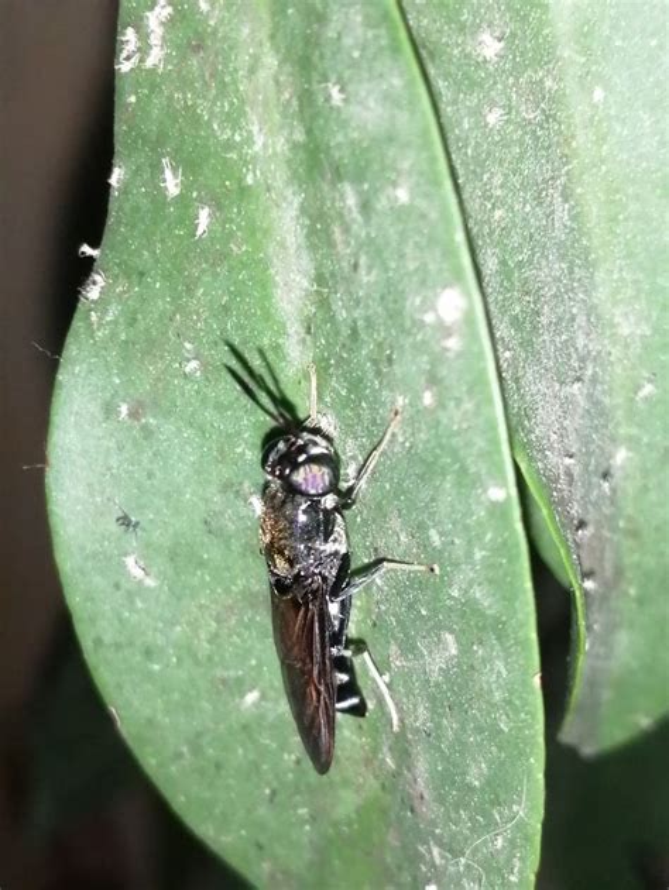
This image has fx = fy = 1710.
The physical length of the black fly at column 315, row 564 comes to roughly 19 mm.
